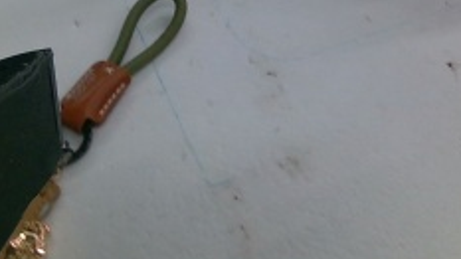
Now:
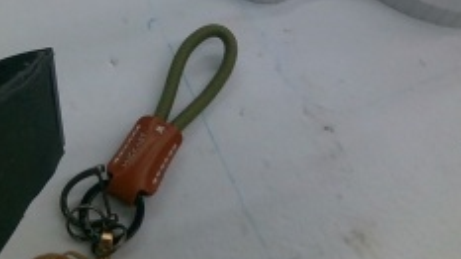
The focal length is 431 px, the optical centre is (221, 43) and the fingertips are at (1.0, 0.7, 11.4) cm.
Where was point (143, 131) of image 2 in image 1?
[95, 73]
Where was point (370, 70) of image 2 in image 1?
[317, 25]
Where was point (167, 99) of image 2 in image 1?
[119, 48]
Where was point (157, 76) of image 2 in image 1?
[114, 32]
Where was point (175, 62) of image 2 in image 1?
[128, 18]
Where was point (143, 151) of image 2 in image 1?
[93, 88]
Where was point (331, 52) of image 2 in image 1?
[279, 11]
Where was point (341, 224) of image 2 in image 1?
[276, 152]
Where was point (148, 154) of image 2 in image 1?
[98, 90]
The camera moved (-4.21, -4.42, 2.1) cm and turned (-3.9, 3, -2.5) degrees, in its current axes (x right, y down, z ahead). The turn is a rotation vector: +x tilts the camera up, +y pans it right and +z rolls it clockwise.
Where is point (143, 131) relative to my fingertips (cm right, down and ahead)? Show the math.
Same point in image 1: (95, 73)
Lens distortion: small
With the camera's turn undone = (95, 73) rotated by (3.9, -3, 2.5) degrees = (70, 38)
Disparity in y = 38 - 131 = -93 px
Pixels from centre = 38 - 43 = -5 px
Depth = (focal length * move down - pixels from centre * move ahead) / disparity = (431 * (-4.42) - (-5) * 2.1) / (-93) = (-1905.02 - (-10.5)) / (-93) = -1894.52 / (-93) = 20.4 cm
Right of the camera = (x - centre x) * depth / focal length = (143 - 221) * 20.4 / 431 = -3.7 cm
Down from the camera = (y - centre y) * depth / focal length = (131 - 43) * 20.4 / 431 = 4.2 cm
Offset = (right, down, depth) - fingertips = (-3.7, 4.2, 20.4) - (1.0, 0.7, 11.4) = (-4.7, 3.5, 9.0) cm
If I closed now, would that point be between the fingertips? no
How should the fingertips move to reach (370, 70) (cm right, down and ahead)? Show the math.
Same point in image 1: (317, 25)
Lens distortion: small
With the camera's turn undone = (317, 25) rotated by (3.9, -3, 2.5) degrees = (295, 0)
Disparity in x = 295 - 370 = -75 px
Pixels from centre = 295 - 221 = 74 px
Depth = (focal length * move right - pixels from centre * move ahead) / disparity = (431 * (-4.21) - 74 * 2.1) / (-75) = (-1814.51 - 155.4) / (-75) = -1969.91 / (-75) = 26.3 cm
Right of the camera = (x - centre x) * depth / focal length = (370 - 221) * 26.3 / 431 = 9.1 cm
Down from the camera = (y - centre y) * depth / focal length = (70 - 43) * 26.3 / 431 = 1.6 cm
Offset = (right, down, depth) - fingertips = (9.1, 1.6, 26.3) - (1.0, 0.7, 11.4) = (8.1, 0.9, 14.9) cm
If I closed now, would that point be between the fingertips? no
